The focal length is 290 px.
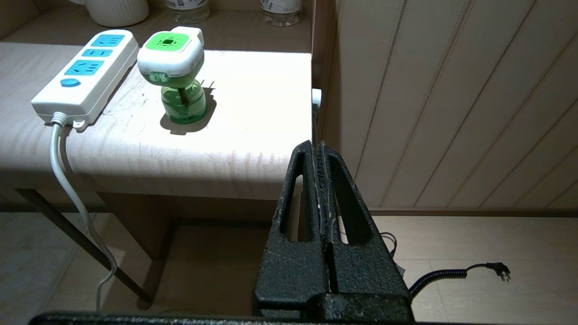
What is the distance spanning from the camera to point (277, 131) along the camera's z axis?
0.278 meters

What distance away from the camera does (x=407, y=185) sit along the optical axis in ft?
2.937

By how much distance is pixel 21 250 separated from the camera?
933 millimetres

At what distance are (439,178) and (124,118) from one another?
2.758 feet

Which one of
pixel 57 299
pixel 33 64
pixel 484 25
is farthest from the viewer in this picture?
pixel 57 299

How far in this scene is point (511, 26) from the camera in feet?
1.733

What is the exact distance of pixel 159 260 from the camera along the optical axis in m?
0.919

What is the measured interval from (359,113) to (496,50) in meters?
0.289

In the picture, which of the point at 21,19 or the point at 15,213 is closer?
the point at 21,19

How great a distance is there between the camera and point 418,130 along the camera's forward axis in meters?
0.723

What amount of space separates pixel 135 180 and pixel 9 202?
1.113m

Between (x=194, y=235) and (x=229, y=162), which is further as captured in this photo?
(x=194, y=235)

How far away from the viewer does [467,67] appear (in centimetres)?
59.1

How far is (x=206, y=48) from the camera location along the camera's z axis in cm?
39.2

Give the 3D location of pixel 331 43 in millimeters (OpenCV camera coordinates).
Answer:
(77, -229, 552)

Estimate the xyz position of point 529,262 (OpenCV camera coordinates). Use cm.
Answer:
(78.5, 32.5, 94.5)

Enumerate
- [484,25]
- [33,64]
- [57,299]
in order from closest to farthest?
[33,64], [484,25], [57,299]

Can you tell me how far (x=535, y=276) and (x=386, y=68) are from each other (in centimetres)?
87.0

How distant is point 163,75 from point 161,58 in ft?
0.044

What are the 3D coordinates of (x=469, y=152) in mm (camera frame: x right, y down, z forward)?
(482, -29, 779)

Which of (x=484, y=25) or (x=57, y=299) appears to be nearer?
(x=484, y=25)

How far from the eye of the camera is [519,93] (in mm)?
637

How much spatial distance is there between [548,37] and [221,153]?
65.6 centimetres
